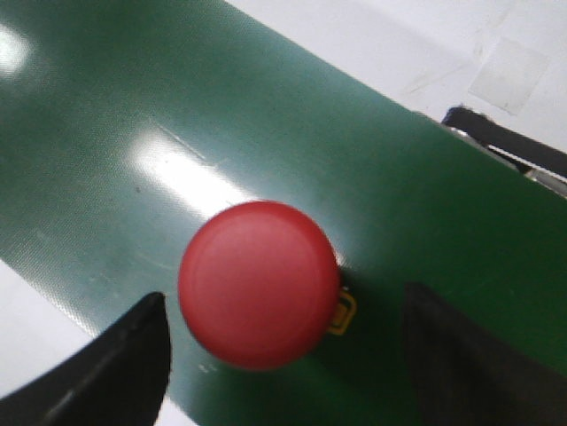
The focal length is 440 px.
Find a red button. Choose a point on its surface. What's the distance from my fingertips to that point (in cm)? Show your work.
Where the fingertips would meet: at (291, 322), depth ≈ 11.7 cm
Red button: at (259, 274), depth ≈ 10.4 cm
Forward = object depth - fingertip depth = 10.4 - 11.7 = -1.3 cm
Right of the fingertips ≈ -0.8 cm
Down from the fingertips ≈ -1.5 cm
Distance = √(forward² + right² + down²) = √((-1.3)² + (-0.8)² + (-1.5)²) = 2.1 cm
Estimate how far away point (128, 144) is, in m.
0.19
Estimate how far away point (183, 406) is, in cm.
16.7
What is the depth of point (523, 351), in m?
0.16
